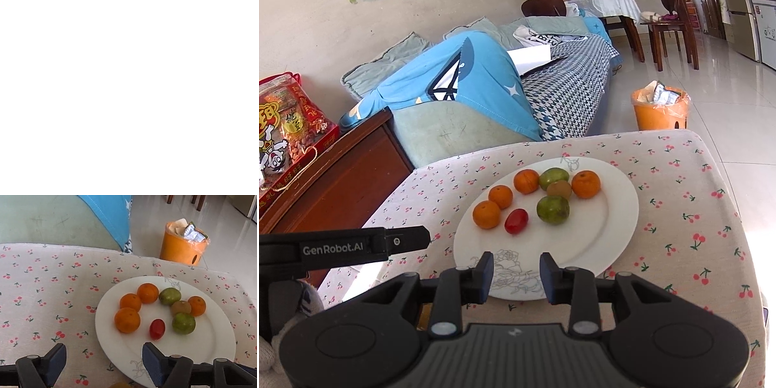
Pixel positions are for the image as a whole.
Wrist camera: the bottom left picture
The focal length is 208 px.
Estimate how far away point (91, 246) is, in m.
0.40
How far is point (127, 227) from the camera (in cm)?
38.4
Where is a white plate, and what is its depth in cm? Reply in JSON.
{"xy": [210, 349], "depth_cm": 25.5}
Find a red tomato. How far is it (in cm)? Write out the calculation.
Pixel: (156, 329)
Edges: (157, 319), (157, 340)
Span in pixels = 340 - 319 = 21 px
Actual span ≈ 2.8 cm
Distance = focal length · actual span / span in pixels = 208 · 2.8 / 21 = 27.7 cm
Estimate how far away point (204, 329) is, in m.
0.28
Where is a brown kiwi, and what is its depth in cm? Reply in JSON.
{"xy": [181, 307], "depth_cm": 28.1}
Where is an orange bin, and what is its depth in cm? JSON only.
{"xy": [183, 245], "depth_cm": 74.3}
